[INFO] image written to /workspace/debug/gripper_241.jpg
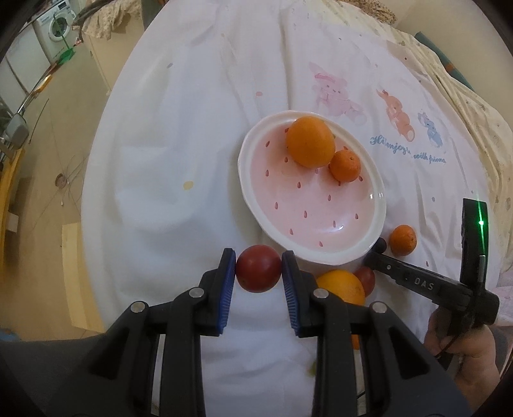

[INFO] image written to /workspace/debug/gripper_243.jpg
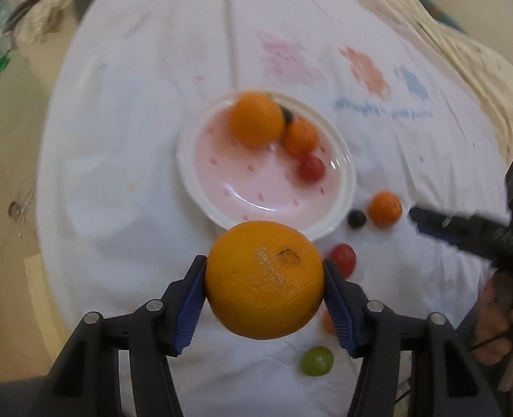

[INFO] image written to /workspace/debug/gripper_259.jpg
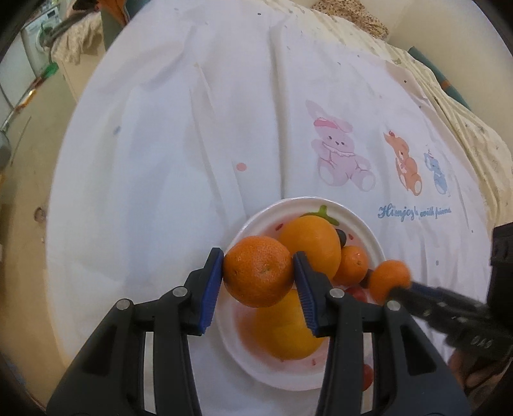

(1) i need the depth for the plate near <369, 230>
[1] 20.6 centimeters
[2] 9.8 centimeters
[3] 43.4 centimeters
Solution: [1] 20.6 centimeters
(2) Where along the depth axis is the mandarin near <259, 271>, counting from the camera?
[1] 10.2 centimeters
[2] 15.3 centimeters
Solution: [1] 10.2 centimeters
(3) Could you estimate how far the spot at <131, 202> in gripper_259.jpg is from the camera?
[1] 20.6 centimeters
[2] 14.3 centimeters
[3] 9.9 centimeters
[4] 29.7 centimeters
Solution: [2] 14.3 centimeters
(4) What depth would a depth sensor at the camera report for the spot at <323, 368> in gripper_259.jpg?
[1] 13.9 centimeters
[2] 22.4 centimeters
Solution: [1] 13.9 centimeters
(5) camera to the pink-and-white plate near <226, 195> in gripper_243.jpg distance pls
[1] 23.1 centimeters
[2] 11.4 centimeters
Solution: [1] 23.1 centimeters
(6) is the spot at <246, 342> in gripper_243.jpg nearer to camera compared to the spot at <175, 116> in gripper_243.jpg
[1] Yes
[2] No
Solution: [1] Yes
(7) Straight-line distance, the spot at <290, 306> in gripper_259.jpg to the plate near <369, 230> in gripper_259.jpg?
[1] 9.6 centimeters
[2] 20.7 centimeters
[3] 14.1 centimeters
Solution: [3] 14.1 centimeters
